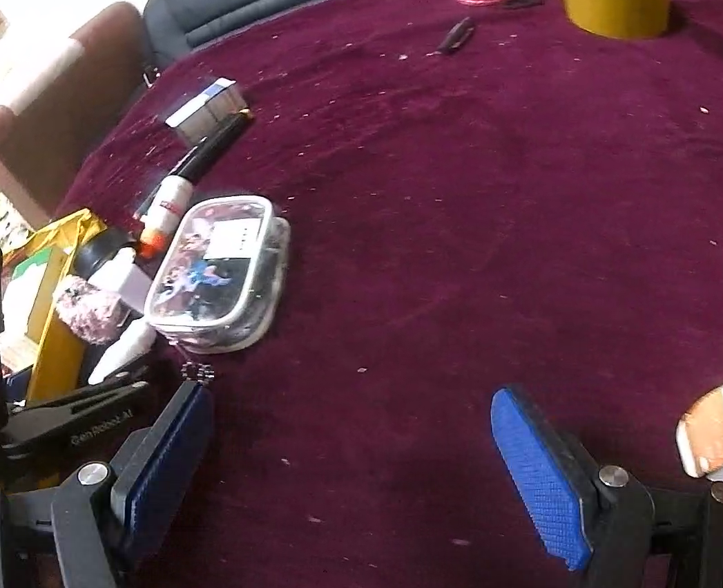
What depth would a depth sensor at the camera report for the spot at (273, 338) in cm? 23.1 cm
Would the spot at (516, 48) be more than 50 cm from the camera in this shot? Nope
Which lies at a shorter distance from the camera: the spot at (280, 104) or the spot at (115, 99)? The spot at (280, 104)
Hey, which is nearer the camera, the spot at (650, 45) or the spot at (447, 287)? The spot at (447, 287)
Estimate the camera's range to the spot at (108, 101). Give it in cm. 132.3 cm
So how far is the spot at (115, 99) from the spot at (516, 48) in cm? 162.7 cm
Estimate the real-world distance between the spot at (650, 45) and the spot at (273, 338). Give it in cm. 37.9 cm
